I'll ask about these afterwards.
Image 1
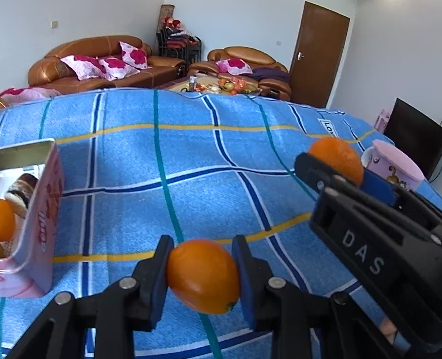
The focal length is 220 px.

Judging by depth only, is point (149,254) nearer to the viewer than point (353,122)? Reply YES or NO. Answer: YES.
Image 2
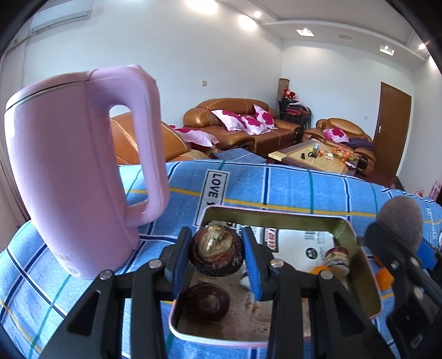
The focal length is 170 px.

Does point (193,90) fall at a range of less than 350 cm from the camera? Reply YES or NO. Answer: YES.
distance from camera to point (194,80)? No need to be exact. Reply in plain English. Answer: The distance from the camera to point (194,80) is 209 cm.
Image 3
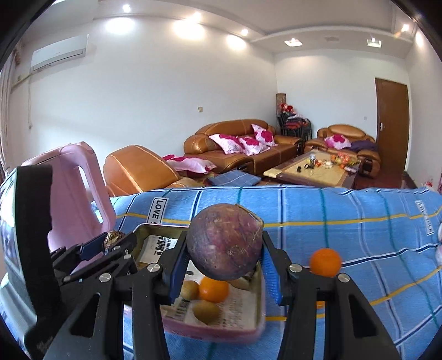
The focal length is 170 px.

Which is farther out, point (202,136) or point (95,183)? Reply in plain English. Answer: When point (202,136) and point (95,183) are compared by camera distance, the farther is point (202,136).
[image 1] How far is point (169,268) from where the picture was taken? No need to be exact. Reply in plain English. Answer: From the lens, point (169,268) is about 9 cm away.
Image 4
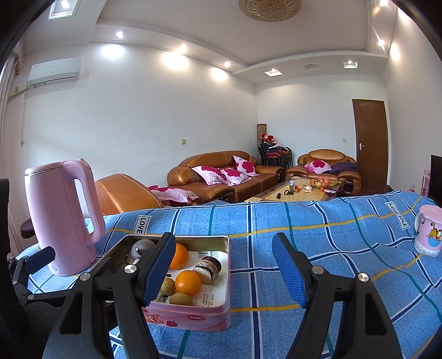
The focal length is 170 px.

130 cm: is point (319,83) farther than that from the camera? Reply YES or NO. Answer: YES.
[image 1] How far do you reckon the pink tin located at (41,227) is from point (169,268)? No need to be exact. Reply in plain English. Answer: The actual distance between the pink tin located at (41,227) and point (169,268) is close to 11 cm.
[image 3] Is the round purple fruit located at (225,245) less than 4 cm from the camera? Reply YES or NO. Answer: NO.
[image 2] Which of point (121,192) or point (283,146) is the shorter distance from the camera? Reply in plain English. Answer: The nearer to the camera, of point (121,192) and point (283,146), is point (121,192).
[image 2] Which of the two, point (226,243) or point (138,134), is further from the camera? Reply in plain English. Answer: For point (226,243) versus point (138,134), the deeper object is point (138,134).
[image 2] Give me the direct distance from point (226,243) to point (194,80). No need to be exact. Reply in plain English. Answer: The real-world distance between point (226,243) and point (194,80) is approximately 258 cm.
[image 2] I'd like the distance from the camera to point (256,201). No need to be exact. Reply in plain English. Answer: The z-distance from the camera to point (256,201) is 25 cm.
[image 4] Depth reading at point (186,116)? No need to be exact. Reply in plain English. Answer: The estimated depth of point (186,116) from the camera is 267 cm.
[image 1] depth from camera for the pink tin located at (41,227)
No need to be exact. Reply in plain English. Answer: The z-distance from the camera to the pink tin located at (41,227) is 12 cm.
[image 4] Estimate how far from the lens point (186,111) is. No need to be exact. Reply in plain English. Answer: The camera's distance to point (186,111) comes out to 264 cm.
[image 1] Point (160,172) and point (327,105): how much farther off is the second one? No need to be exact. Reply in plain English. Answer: The front-to-back separation from point (160,172) back to point (327,105) is 349 cm.
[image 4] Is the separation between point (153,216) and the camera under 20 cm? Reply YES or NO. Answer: NO.
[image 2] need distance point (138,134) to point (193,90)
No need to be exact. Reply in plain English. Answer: The estimated distance from point (193,90) to point (138,134) is 249 cm.
